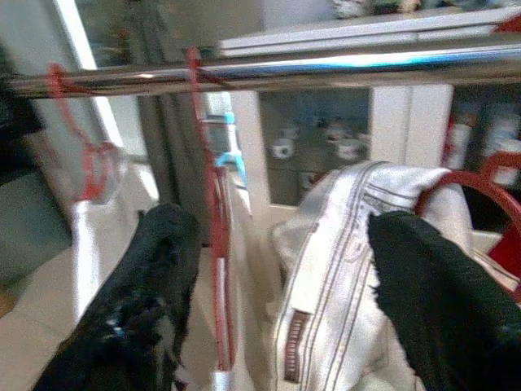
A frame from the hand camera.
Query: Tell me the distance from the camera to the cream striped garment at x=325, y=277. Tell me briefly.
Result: It's about 26.2 centimetres away.
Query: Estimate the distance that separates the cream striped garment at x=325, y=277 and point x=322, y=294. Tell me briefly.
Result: Close to 1.4 centimetres.
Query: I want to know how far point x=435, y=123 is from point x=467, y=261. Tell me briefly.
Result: Just about 60.1 centimetres.
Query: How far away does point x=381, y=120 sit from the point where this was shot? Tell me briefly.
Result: Estimated at 62.7 centimetres.
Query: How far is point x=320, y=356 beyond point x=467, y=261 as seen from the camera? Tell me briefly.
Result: Point x=320, y=356 is farther by 18.4 centimetres.
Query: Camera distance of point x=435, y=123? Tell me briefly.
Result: 58.8 centimetres, roughly.
